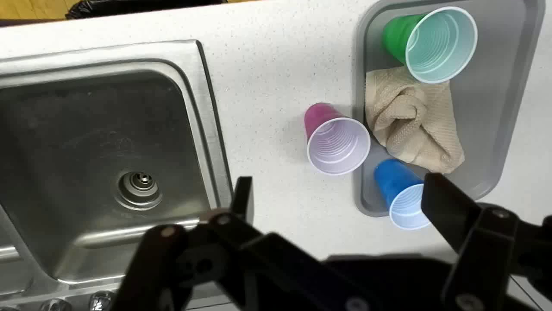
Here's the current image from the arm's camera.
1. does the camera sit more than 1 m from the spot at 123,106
nope
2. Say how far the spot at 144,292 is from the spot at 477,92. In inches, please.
around 24.9 in
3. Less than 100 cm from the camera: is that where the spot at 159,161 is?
yep
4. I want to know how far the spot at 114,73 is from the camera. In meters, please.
around 0.474 m
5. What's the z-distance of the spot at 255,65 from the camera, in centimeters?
around 49.9 cm
